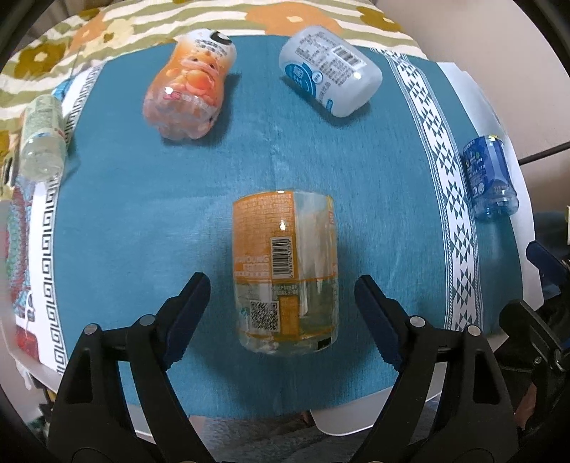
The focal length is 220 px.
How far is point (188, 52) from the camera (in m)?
0.12
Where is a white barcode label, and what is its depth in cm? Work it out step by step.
Location: (281, 246)
Edges: (280, 237), (283, 278)
Size in the image = sqrt((283 - 280)^2 + (278 - 237)^2) = 41 px
True size: about 1.8 cm
Distance = focal length * true size / size in the image = 220 * 1.8 / 41 = 9.7 cm
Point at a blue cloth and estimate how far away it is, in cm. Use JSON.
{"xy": [143, 219], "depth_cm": 14.6}
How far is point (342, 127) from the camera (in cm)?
18.2
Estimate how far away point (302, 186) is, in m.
0.17
